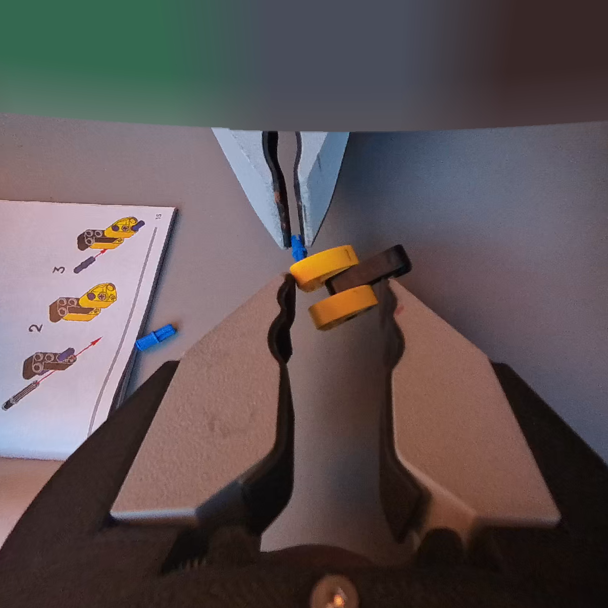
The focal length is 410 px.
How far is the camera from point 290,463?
7.7cm

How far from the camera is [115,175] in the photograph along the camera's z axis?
0.738 ft

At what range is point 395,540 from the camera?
12.9cm

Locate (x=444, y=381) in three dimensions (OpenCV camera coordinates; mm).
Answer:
(31, 17, 86)

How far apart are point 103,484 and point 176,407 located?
1.8 cm

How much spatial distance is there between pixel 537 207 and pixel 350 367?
4.87 inches

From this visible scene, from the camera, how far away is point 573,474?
0.211 feet

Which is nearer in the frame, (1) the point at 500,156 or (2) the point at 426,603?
(2) the point at 426,603

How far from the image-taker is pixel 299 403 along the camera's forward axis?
0.163 metres

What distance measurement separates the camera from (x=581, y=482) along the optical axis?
0.207 ft

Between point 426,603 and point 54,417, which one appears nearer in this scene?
point 426,603

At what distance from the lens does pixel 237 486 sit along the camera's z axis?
0.067 m

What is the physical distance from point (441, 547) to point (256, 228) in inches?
6.66

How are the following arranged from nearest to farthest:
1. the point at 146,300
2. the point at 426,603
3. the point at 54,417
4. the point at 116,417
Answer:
the point at 426,603, the point at 116,417, the point at 54,417, the point at 146,300

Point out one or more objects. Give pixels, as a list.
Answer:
- black beam (379,268)

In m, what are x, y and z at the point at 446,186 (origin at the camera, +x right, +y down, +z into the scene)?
(0.073, -0.059, 0.203)

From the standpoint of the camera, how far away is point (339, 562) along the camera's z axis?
0.450 ft

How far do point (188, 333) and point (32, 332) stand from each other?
0.066m
